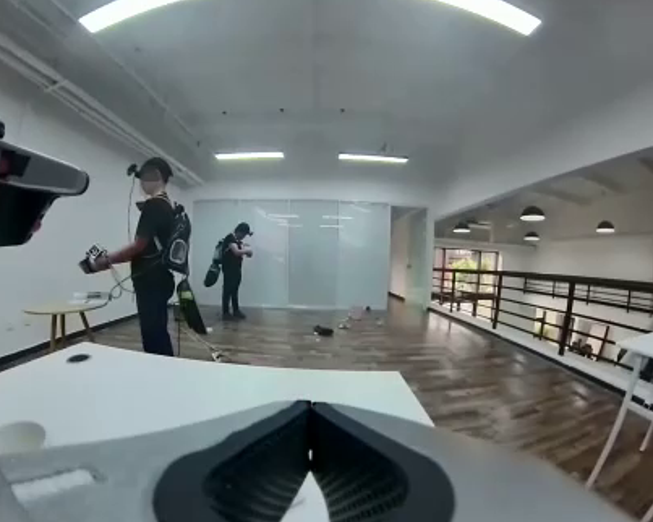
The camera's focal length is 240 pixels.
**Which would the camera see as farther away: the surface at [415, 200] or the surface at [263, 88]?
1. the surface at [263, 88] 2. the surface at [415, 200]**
2

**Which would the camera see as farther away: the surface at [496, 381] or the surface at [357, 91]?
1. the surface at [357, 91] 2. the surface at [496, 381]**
1

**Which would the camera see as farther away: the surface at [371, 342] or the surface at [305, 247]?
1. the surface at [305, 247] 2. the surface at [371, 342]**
1

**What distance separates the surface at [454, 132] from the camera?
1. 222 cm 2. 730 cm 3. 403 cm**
3

